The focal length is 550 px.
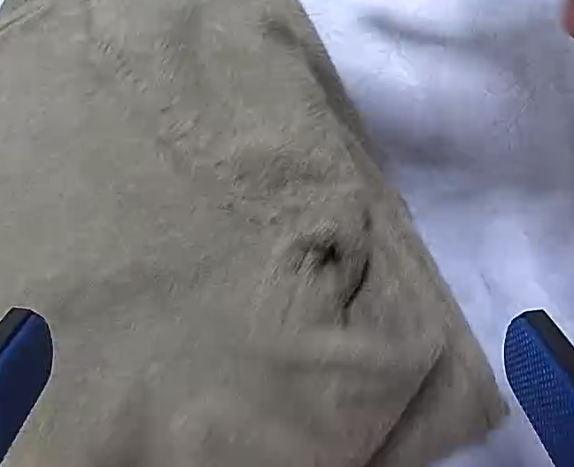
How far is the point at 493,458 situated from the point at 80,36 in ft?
0.81

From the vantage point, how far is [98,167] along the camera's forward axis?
20.9 cm

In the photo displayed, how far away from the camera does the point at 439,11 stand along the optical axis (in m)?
0.25

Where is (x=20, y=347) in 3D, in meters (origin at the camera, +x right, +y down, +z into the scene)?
(-0.053, 0.025, 0.100)

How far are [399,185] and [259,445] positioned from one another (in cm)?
11.5

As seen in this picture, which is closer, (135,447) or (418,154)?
(135,447)

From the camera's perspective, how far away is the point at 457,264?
0.662 ft

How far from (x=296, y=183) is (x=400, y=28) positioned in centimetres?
10.8

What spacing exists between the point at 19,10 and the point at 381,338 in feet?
0.78

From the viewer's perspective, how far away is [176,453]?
171 millimetres

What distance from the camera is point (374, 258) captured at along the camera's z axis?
7.60 inches

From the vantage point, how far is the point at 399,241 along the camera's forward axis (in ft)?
0.65

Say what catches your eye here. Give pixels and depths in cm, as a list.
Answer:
- folded taupe knit garment [157, 242]: 19.8 cm
- lilac blanket [494, 99]: 23.0 cm

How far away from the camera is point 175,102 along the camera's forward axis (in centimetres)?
21.3

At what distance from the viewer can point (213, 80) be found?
0.22m

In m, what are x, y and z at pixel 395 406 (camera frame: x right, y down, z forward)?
(0.036, 0.059, 0.177)

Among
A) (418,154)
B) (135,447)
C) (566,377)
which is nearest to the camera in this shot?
(566,377)

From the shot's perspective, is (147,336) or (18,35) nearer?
(147,336)
